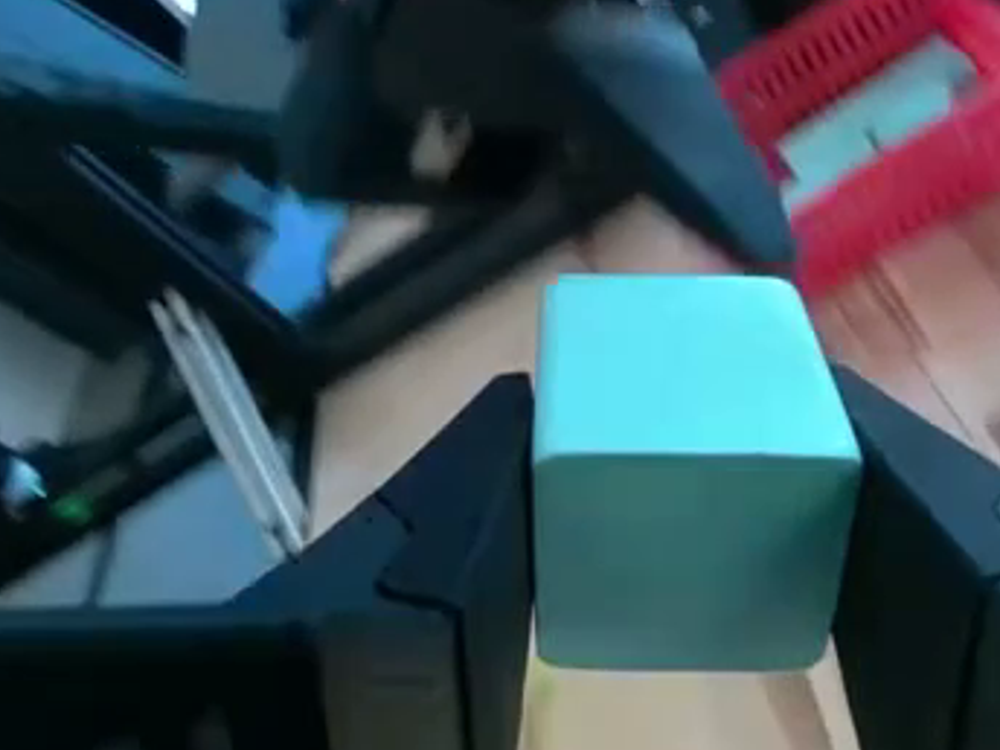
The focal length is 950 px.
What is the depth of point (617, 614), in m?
0.089
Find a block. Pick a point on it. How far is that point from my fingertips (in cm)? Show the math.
Where the fingertips would meet: at (670, 415), depth ≈ 10.9 cm
Block: at (696, 457), depth ≈ 8.1 cm
Forward = object depth - fingertip depth = 8.1 - 10.9 = -2.8 cm
Right of the fingertips ≈ 0.0 cm
Down from the fingertips ≈ -0.1 cm
Distance = √(forward² + right² + down²) = √((-2.8)² + 0.0² + (-0.1)²) = 2.8 cm
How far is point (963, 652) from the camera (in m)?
0.063
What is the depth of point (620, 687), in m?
0.333
